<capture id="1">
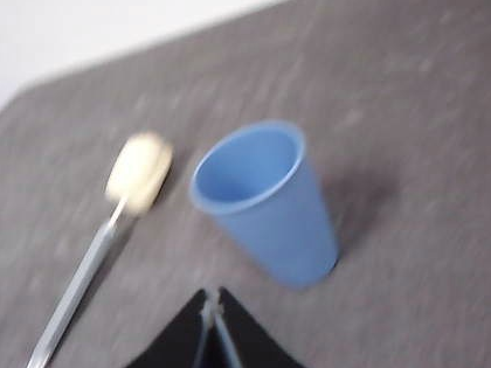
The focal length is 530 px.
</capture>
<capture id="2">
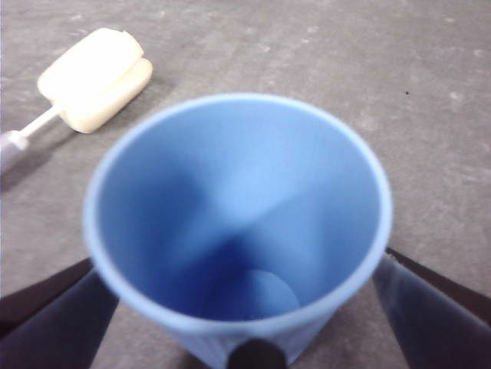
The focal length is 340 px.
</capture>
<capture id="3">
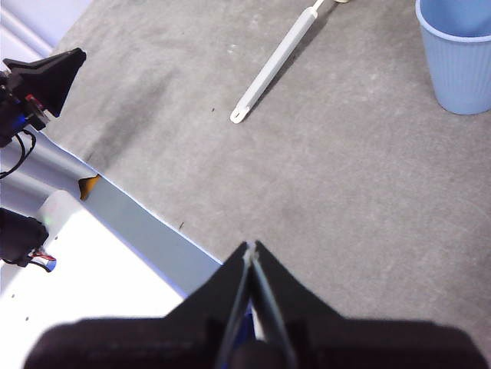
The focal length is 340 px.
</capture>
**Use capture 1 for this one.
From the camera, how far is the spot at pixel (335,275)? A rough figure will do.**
39 centimeters

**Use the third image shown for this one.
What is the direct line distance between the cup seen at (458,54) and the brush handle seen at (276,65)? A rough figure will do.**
21 centimeters

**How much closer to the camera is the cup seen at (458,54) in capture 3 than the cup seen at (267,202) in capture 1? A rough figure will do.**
7 centimeters

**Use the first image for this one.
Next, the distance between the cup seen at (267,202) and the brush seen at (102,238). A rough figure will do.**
26 centimeters

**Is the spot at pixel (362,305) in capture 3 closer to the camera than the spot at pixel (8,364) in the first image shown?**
Yes

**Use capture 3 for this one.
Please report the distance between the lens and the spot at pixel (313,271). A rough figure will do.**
32 centimeters

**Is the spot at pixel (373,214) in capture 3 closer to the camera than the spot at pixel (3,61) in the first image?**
Yes

